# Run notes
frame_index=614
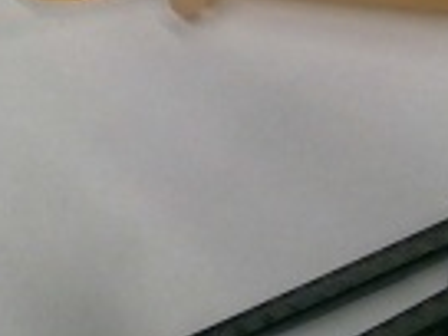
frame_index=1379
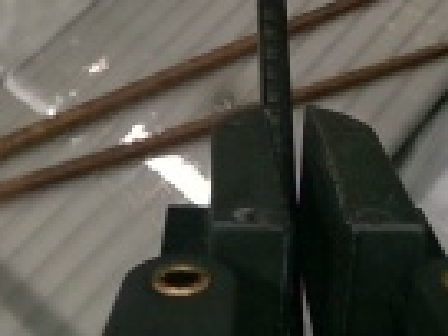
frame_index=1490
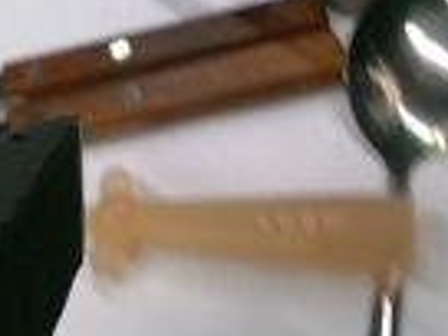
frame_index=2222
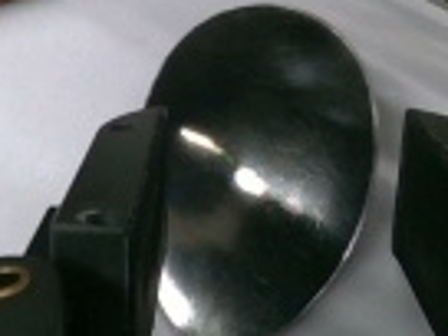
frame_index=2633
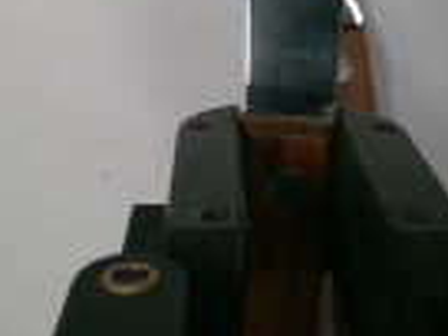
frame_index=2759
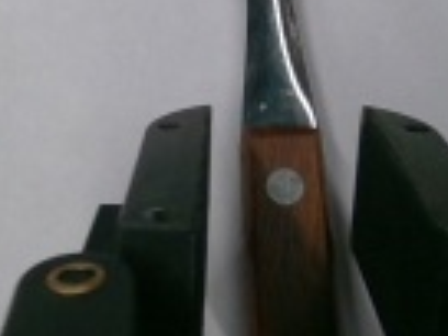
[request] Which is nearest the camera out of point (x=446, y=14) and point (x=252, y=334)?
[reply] point (x=252, y=334)
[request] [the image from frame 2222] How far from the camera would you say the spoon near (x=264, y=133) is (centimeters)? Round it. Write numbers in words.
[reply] ten centimetres
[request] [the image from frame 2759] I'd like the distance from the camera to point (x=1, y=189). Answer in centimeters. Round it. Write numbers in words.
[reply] twelve centimetres
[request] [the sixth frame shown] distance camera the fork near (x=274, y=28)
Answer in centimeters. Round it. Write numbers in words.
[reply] thirteen centimetres
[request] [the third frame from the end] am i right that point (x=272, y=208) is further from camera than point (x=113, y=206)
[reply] yes
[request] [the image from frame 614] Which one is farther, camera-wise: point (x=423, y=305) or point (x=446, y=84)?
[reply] point (x=446, y=84)
